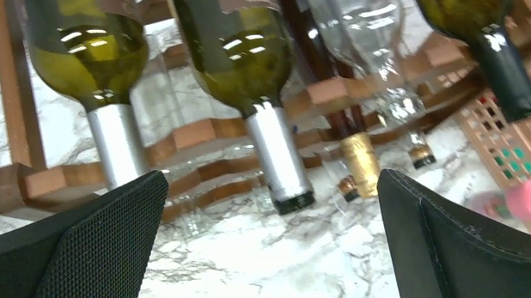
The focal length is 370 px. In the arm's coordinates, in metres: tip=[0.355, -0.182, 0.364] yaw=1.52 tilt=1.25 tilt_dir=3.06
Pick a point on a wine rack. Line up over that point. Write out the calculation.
Wine rack: pixel (36, 188)
Going straight down, the gripper lands at: (258, 245)
Gap right in the picture ≈ -0.138 m
Gap up in the picture ≈ 0.013 m
Picture right, in the arm's axes = (cos(yaw), sin(yaw)) = (cos(1.52), sin(1.52)) = (0.051, 0.999)
Picture up, in the arm's axes = (-sin(yaw), cos(yaw)) = (-0.999, 0.051)
Move = gap right × picture right + gap up × picture up = -0.138 × (0.051, 0.999) + 0.013 × (-0.999, 0.051) = (-0.020, -0.137) m
Target = tip + move = (0.355, -0.182) + (-0.020, -0.137) = (0.335, -0.319) m
Distance to move = √((-0.020)² + (-0.137)²) = 0.138 m
Lined up before the move (within 0.02 m)? 0.138 ≥ 0.02, so no
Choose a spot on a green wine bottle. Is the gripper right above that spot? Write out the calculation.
Green wine bottle: pixel (223, 5)
Going straight down, the gripper lands at: (258, 245)
Gap right in the picture ≈ -0.029 m
Gap up in the picture ≈ 0.122 m
Picture right, in the arm's axes = (cos(yaw), sin(yaw)) = (cos(1.52), sin(1.52)) = (0.051, 0.999)
Picture up, in the arm's axes = (-sin(yaw), cos(yaw)) = (-0.999, 0.051)
Move = gap right × picture right + gap up × picture up = -0.029 × (0.051, 0.999) + 0.122 × (-0.999, 0.051) = (-0.123, -0.023) m
Target = tip + move = (0.355, -0.182) + (-0.123, -0.023) = (0.232, -0.205) m
Distance to move = √((-0.123)² + (-0.023)²) = 0.125 m
Lined up (within 0.02 m)? 0.125 ≥ 0.02, so no
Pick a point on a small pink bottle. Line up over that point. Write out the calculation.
Small pink bottle: pixel (530, 203)
Going straight down, the gripper lands at: (258, 245)
Gap right in the picture ≈ 0.281 m
Gap up in the picture ≈ 0.031 m
Picture right, in the arm's axes = (cos(yaw), sin(yaw)) = (cos(1.52), sin(1.52)) = (0.051, 0.999)
Picture up, in the arm's axes = (-sin(yaw), cos(yaw)) = (-0.999, 0.051)
Move = gap right × picture right + gap up × picture up = 0.281 × (0.051, 0.999) + 0.031 × (-0.999, 0.051) = (-0.017, 0.282) m
Target = tip + move = (0.355, -0.182) + (-0.017, 0.282) = (0.338, 0.100) m
Distance to move = √((-0.017)² + 0.282²) = 0.283 m
Lined up before the move (within 0.02 m)? 0.283 ≥ 0.02, so no
